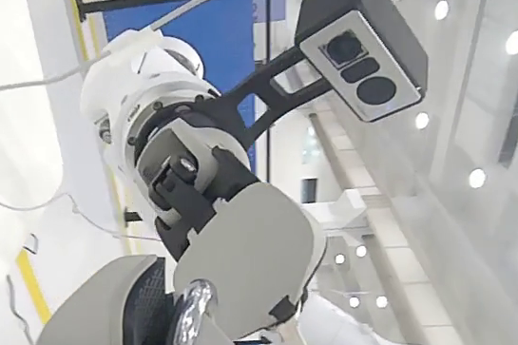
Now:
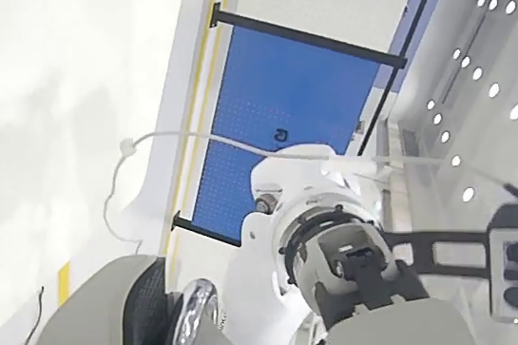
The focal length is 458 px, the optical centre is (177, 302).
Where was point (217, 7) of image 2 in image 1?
[79, 1]
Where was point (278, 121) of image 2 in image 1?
hidden
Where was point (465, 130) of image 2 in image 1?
hidden
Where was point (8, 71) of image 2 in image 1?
out of view
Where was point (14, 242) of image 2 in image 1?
out of view
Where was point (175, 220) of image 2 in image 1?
[125, 216]
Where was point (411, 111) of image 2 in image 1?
hidden
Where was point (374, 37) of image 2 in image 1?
out of view
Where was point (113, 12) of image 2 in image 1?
out of view
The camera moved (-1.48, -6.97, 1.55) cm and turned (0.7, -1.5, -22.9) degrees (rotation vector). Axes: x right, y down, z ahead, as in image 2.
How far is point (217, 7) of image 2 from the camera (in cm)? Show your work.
In image 1: (79, 1)
Lens distortion: too large to triangulate
Depth by eye ≈ 277.7 cm
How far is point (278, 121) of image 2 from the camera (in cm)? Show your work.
In image 1: hidden, so can't triangulate
Depth by eye ≈ 301.4 cm
